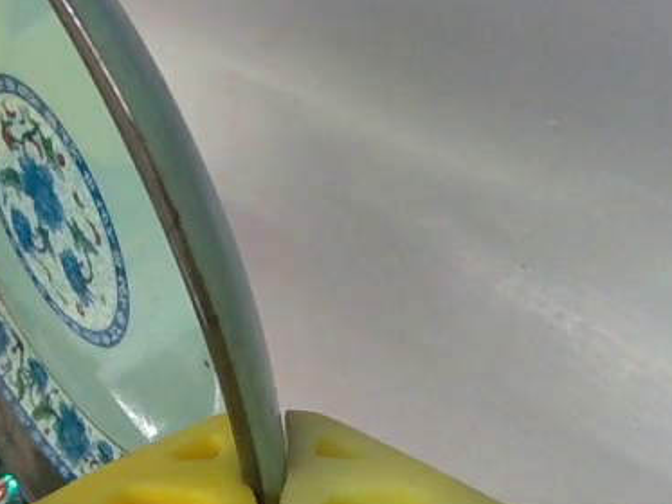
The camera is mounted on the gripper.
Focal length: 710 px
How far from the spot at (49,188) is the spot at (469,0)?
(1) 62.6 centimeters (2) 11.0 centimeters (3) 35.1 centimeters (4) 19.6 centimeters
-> 2
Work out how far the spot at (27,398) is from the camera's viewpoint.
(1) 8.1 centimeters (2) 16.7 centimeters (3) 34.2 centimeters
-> 2
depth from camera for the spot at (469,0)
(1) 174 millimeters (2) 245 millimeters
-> 1
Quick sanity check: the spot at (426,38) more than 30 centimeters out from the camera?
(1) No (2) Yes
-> 1
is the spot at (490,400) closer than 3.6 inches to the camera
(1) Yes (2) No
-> 2
